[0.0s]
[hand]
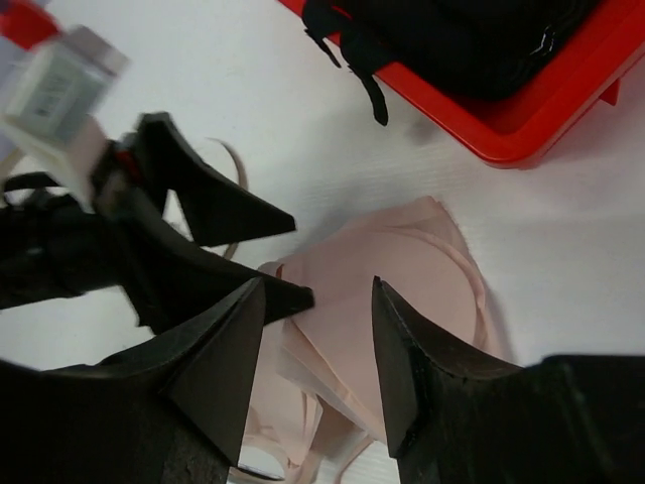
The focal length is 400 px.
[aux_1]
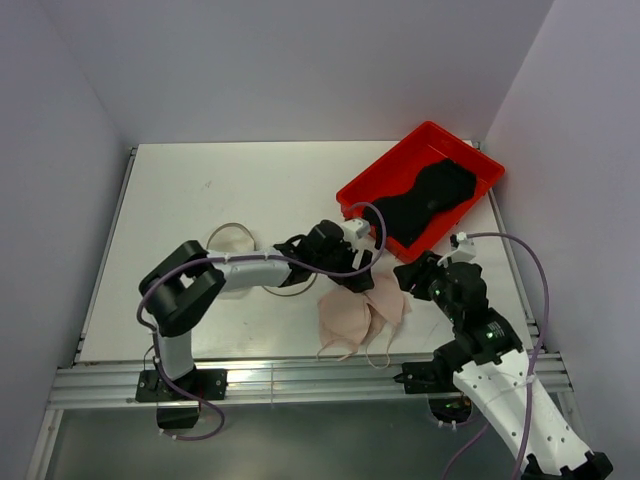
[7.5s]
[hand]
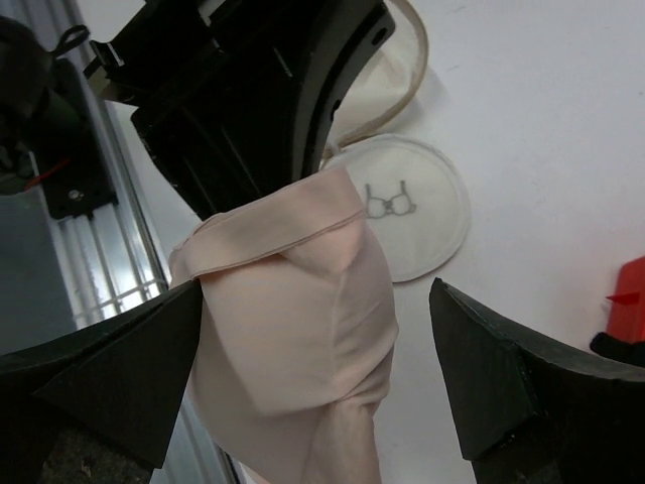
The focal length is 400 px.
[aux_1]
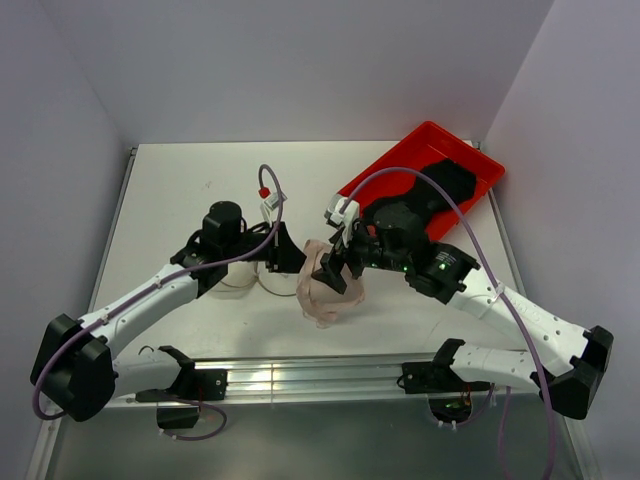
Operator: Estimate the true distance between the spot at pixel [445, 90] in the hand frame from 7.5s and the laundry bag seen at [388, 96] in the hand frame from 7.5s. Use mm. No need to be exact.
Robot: 90 millimeters
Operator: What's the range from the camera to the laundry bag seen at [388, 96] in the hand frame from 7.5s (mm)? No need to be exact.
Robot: 403 millimeters
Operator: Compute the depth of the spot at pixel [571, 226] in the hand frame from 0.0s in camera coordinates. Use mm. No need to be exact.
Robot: 237 millimeters
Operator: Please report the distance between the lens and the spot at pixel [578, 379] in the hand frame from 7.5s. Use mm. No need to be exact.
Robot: 60 millimeters
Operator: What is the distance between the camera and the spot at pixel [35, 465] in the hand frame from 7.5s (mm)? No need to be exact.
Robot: 68 millimeters
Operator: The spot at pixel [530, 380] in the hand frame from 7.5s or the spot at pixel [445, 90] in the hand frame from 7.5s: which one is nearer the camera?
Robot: The spot at pixel [530, 380] in the hand frame from 7.5s
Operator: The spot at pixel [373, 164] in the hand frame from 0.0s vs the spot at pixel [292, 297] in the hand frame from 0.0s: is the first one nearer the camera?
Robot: No
